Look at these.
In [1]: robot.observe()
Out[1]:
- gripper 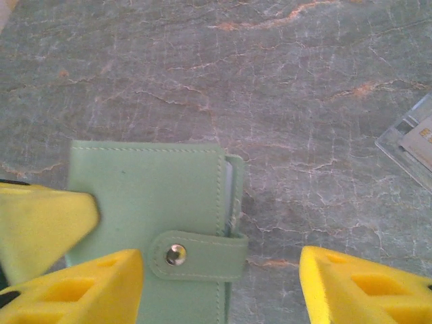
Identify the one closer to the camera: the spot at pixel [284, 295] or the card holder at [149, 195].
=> The card holder at [149, 195].
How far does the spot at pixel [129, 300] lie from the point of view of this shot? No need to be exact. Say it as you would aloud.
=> Eight centimetres.
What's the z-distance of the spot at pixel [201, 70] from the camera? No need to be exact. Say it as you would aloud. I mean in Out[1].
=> Thirty centimetres.
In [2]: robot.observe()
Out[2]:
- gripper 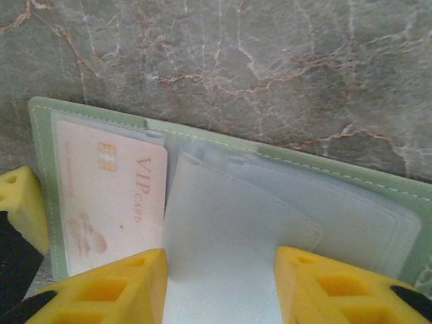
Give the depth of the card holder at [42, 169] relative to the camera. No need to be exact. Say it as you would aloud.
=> Twelve centimetres.
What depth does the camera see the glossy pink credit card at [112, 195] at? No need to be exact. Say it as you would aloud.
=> Eleven centimetres.
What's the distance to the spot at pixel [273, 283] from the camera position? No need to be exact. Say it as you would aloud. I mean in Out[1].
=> Twenty-four centimetres.
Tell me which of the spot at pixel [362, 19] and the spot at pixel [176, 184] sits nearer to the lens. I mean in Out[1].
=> The spot at pixel [176, 184].
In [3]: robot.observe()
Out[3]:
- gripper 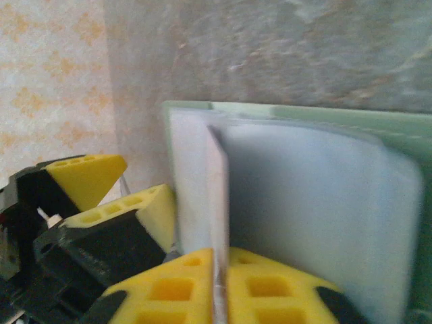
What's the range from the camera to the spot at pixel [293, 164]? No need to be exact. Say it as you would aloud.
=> Seven centimetres.
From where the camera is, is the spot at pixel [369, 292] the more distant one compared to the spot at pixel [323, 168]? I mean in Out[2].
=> No.
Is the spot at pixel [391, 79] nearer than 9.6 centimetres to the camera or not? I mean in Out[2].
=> Yes.
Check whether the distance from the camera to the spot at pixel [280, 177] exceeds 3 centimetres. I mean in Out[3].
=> Yes.
